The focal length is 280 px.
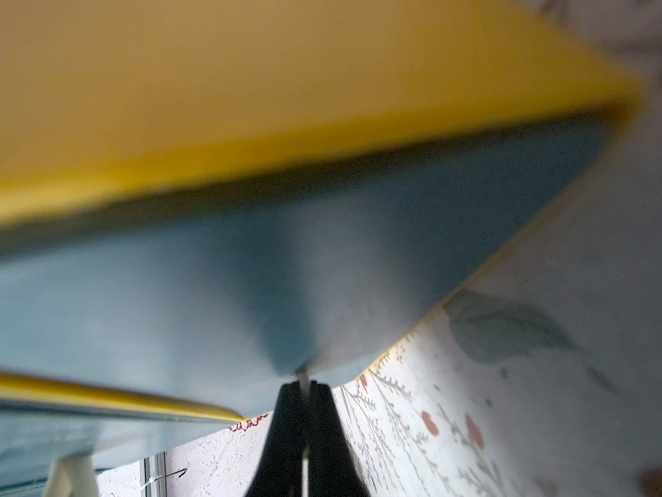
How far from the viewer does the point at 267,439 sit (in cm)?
6.9

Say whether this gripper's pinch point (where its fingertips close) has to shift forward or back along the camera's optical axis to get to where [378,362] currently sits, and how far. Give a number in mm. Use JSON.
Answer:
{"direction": "forward", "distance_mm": 49}

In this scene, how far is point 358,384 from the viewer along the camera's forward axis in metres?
0.196

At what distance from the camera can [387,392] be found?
0.141 m

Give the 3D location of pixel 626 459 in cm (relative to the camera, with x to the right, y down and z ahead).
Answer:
(4.3, 2.9, 4.5)

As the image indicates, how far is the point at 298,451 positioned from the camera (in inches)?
2.63

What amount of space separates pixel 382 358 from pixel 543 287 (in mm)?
96

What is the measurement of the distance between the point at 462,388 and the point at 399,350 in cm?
3.8

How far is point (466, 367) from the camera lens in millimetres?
77

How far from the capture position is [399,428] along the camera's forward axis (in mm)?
137

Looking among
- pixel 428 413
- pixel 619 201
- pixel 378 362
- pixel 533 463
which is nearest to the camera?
pixel 619 201

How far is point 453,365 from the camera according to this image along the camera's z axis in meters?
0.081

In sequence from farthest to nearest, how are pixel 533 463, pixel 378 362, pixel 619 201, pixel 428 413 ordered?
pixel 378 362 > pixel 428 413 > pixel 533 463 > pixel 619 201

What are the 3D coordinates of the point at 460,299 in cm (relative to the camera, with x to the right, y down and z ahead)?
(3.1, 1.1, 7.1)

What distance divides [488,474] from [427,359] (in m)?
0.029

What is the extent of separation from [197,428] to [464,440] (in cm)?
10.9

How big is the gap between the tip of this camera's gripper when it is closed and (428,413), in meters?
0.044

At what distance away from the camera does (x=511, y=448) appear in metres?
0.068

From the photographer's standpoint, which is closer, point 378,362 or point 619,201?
point 619,201

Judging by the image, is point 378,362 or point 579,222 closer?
point 579,222

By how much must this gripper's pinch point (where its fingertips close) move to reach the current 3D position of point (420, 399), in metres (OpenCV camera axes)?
(0.041, 0.003, 0.011)

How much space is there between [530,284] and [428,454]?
9.1 cm

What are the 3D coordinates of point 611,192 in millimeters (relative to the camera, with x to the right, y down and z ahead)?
(35, -7, 39)

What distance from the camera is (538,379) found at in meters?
0.056
